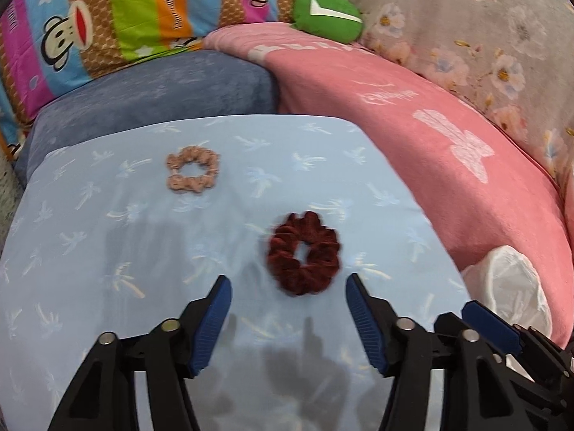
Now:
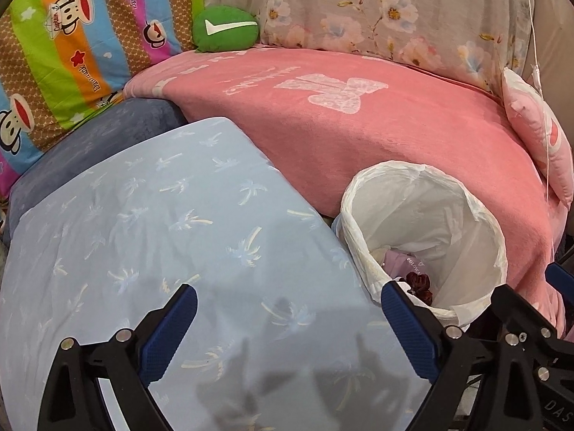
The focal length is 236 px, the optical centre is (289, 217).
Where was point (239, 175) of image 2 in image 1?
[401, 219]
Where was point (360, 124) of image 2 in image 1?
[491, 199]
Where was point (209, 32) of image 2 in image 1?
[313, 12]
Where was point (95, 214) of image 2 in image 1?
[195, 205]
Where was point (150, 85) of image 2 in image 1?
[245, 45]
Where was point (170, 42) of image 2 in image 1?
[270, 6]
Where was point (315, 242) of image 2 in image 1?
hidden
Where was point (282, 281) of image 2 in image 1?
hidden
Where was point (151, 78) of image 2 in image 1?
[246, 38]
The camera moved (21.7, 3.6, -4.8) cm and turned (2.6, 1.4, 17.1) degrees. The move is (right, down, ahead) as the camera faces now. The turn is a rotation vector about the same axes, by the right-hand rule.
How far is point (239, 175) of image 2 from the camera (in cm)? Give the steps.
In image 1: (401, 219)
Lens distortion: too large to triangulate
Depth ≈ 34.8 cm
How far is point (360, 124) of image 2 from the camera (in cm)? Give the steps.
In image 1: (491, 199)
Lens distortion: too large to triangulate
Depth ≈ 37.3 cm
